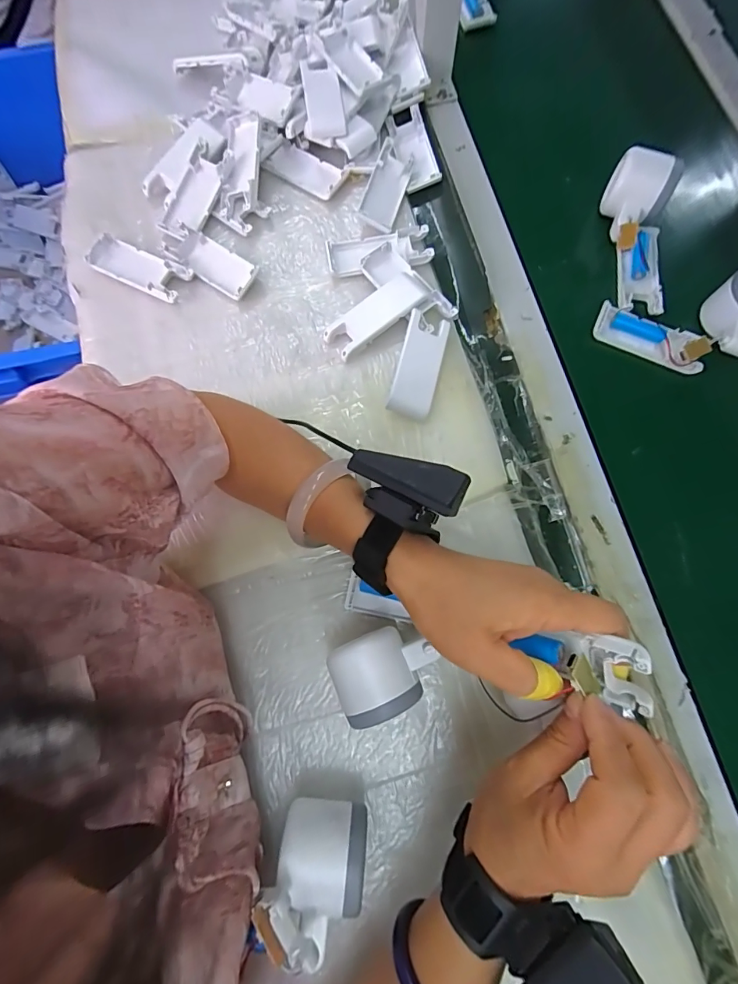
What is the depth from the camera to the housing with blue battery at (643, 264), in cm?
43.7
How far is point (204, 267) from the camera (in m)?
0.424
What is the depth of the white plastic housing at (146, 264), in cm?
43.2
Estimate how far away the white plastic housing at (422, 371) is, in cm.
39.6
